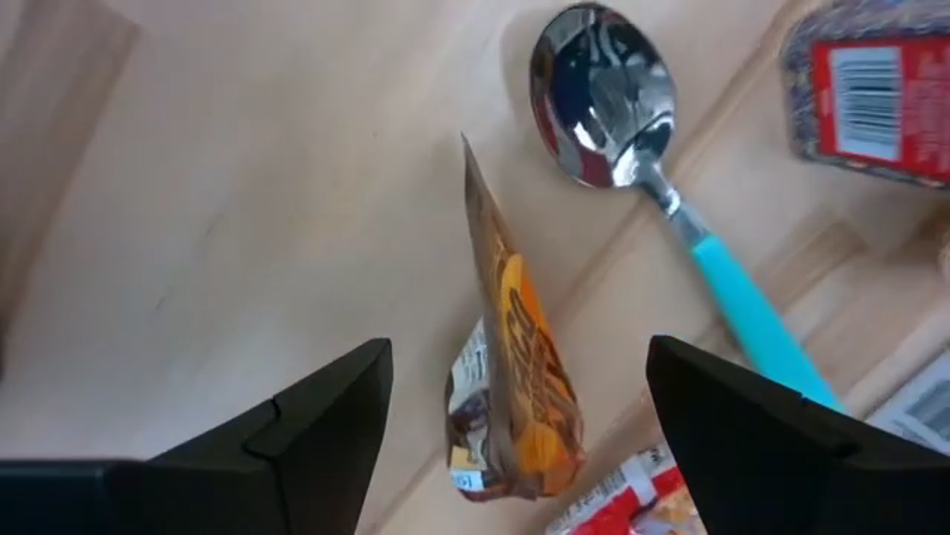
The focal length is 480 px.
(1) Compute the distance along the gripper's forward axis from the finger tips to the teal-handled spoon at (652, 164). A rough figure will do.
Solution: 2 inches.
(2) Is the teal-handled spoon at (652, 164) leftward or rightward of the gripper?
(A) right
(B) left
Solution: (A) right
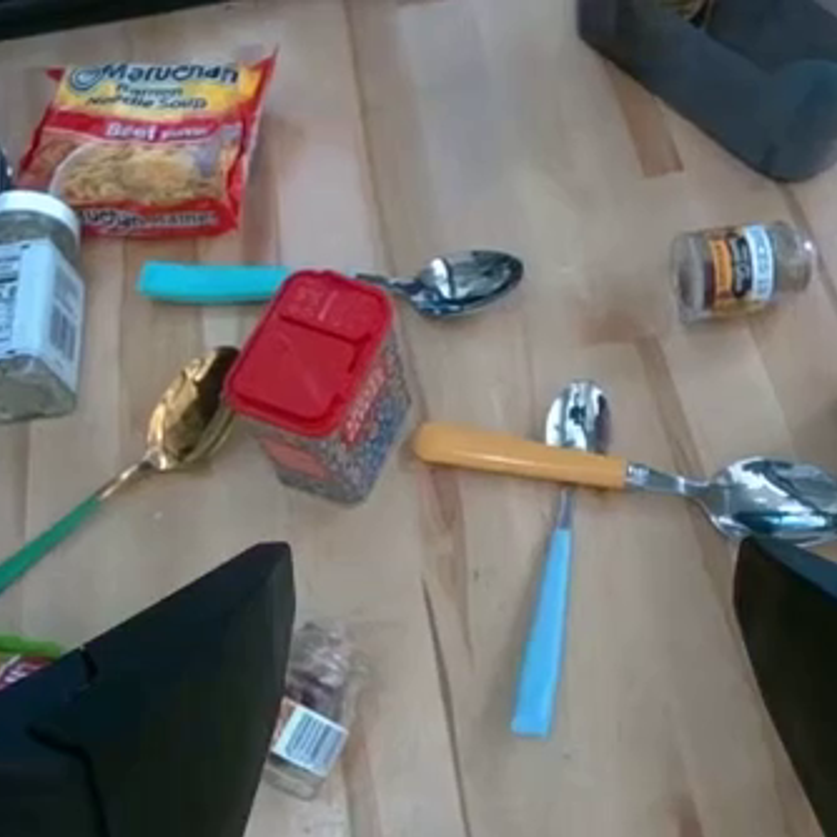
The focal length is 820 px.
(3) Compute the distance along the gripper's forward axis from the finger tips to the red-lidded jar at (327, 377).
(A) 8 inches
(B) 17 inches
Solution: (A) 8 inches
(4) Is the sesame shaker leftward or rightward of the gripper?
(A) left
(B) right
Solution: (A) left
